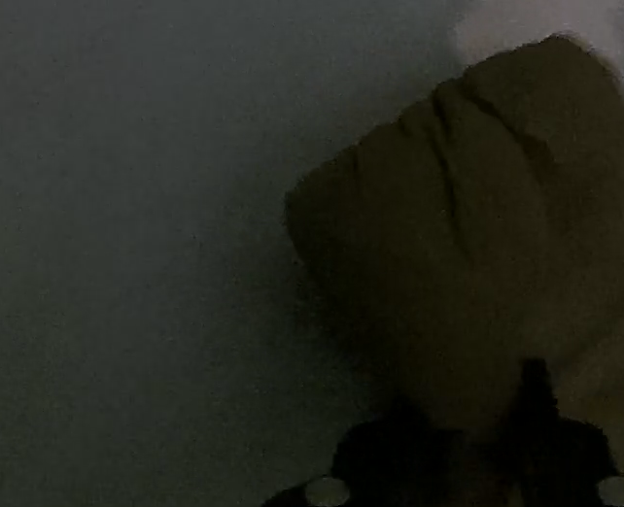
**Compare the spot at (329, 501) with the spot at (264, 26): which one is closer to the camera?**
The nearer one is the spot at (329, 501).

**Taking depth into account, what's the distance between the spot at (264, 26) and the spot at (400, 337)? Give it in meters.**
Best guess: 0.079 m.

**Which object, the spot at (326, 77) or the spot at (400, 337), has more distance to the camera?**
The spot at (326, 77).

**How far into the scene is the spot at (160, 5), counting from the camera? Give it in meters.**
Somewhere near 0.126 m.

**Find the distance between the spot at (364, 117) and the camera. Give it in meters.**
Maybe 0.139 m.

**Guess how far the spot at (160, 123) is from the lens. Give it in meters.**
The spot at (160, 123) sits about 0.119 m away.

